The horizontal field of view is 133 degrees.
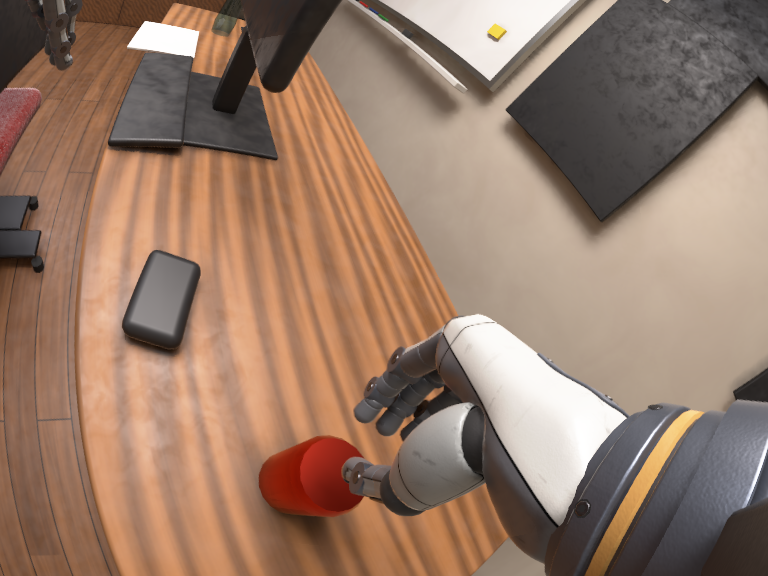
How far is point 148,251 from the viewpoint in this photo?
380 mm

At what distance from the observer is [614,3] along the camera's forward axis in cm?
71.3

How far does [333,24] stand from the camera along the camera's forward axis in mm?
2219

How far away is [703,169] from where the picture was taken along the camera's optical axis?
2.183 feet

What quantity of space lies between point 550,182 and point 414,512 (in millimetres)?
1267

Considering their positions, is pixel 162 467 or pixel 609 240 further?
pixel 609 240

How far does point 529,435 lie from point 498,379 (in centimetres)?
2.4

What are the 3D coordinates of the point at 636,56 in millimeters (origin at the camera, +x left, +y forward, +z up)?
(-889, 719, 815)

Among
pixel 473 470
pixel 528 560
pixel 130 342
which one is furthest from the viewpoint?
pixel 528 560

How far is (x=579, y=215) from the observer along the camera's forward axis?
40.40 inches

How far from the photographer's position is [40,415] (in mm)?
552

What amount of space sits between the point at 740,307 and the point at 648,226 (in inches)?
16.79

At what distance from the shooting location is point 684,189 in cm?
72.9

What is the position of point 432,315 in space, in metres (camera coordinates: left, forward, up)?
(-0.101, 0.681, -0.057)

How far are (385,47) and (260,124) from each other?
160.3 centimetres

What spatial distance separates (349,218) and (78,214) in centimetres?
122.1

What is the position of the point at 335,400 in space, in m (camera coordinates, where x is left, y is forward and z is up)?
(0.067, 0.440, -0.157)

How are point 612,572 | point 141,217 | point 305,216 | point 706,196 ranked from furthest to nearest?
point 706,196, point 305,216, point 141,217, point 612,572

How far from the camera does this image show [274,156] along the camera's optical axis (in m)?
0.649

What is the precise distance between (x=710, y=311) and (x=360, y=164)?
118.5cm

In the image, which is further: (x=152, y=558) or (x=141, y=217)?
(x=141, y=217)

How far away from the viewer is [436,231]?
1515 mm

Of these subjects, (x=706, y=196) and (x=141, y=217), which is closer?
(x=141, y=217)
